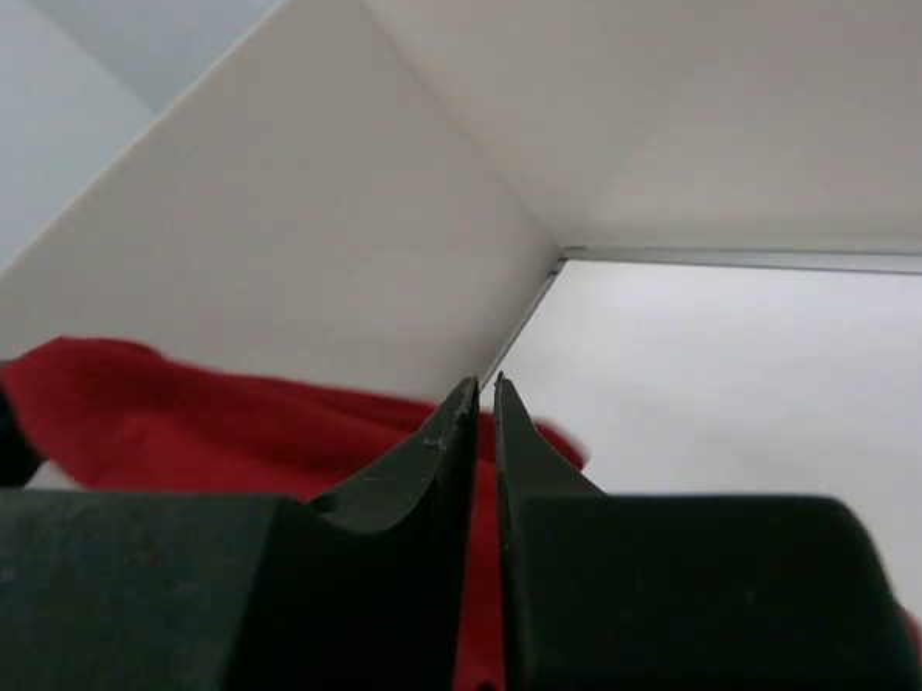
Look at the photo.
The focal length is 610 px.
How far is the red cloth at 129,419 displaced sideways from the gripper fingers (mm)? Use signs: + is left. 172
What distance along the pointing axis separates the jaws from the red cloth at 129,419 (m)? 0.061
